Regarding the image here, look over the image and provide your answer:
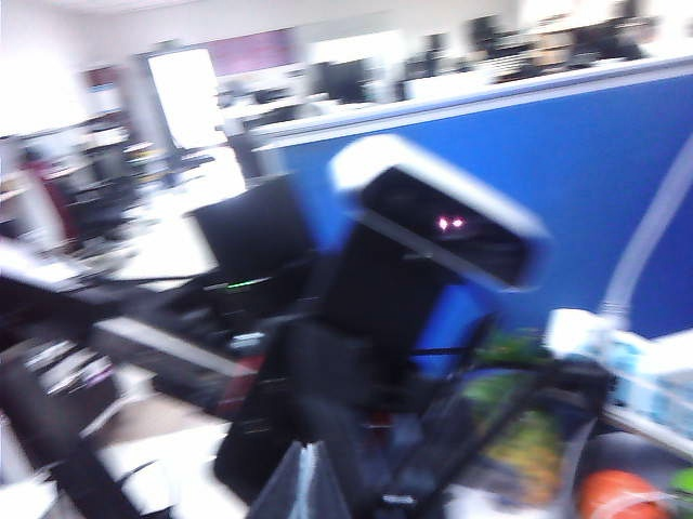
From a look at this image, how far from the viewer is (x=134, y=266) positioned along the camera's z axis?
368.7 centimetres

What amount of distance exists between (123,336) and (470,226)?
0.385ft

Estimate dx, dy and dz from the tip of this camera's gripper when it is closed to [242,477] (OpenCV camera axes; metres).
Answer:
(-0.026, 0.032, 0.060)

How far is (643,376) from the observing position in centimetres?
53.5

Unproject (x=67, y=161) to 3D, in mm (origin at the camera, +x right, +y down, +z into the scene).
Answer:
(-2508, -848, 4356)

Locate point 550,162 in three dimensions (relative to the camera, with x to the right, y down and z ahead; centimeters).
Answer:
(20.4, -9.8, 50.9)

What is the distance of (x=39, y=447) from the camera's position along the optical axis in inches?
15.75

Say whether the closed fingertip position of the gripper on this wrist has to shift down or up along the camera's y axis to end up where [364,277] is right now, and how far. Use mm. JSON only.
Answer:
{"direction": "up", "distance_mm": 30}

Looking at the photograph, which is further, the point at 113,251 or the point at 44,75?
the point at 44,75

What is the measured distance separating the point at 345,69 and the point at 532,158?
10.782 feet

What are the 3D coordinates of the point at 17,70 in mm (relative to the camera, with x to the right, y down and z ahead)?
(-3085, -1726, 4531)

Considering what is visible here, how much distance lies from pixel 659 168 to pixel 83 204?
4.42 m

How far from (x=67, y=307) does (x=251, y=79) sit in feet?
16.05

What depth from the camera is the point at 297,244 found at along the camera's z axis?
9.73 inches

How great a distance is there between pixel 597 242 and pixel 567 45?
4.70m

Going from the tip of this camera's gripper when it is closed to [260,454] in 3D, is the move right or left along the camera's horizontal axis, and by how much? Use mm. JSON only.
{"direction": "left", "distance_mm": 21}

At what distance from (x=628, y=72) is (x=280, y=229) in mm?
422

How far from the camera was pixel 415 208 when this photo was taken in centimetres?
16.3

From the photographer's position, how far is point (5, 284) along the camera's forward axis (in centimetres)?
33.4

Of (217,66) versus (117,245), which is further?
(217,66)

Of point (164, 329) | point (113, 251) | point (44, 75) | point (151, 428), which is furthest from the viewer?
point (44, 75)

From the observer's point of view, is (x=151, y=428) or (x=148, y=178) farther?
(x=148, y=178)

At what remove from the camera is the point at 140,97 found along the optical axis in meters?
5.21

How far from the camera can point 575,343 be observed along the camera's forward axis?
53.7cm

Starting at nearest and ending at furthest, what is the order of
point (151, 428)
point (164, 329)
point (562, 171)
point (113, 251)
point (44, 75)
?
1. point (164, 329)
2. point (562, 171)
3. point (151, 428)
4. point (113, 251)
5. point (44, 75)

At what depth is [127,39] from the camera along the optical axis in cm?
510.8

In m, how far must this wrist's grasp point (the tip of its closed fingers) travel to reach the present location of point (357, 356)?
0.07
